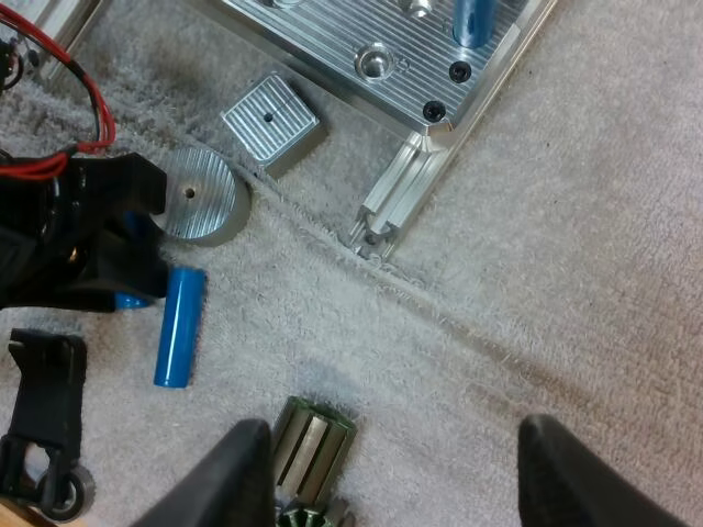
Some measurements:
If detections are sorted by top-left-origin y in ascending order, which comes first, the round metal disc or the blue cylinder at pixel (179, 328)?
The round metal disc

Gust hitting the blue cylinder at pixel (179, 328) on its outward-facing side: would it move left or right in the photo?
Right

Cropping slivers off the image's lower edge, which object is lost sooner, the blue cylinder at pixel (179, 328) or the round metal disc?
The blue cylinder

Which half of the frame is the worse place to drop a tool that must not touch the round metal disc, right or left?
Left

